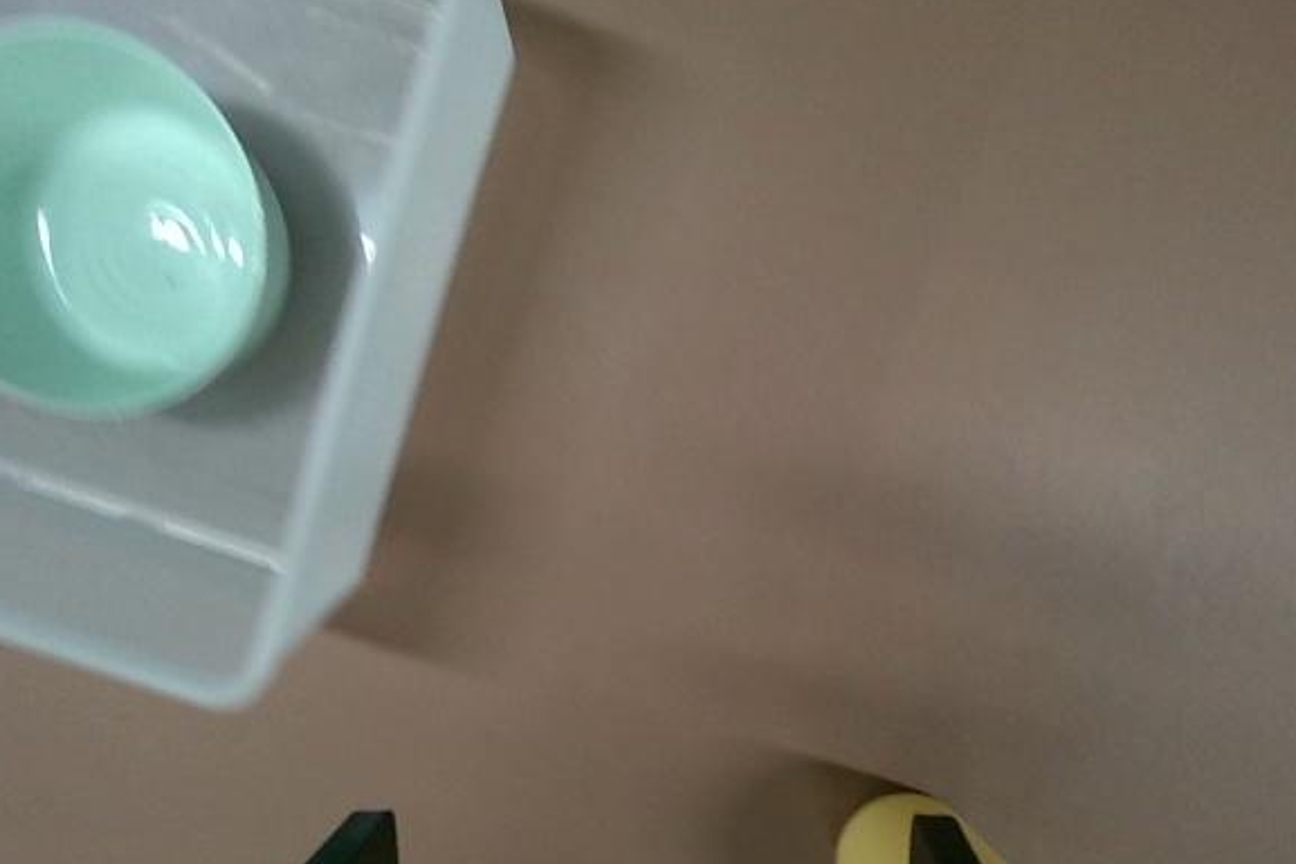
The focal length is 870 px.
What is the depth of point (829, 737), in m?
0.363
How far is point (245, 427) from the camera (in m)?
0.336
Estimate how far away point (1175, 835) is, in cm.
37.5
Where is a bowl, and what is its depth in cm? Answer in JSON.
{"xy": [133, 230], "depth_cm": 32.2}
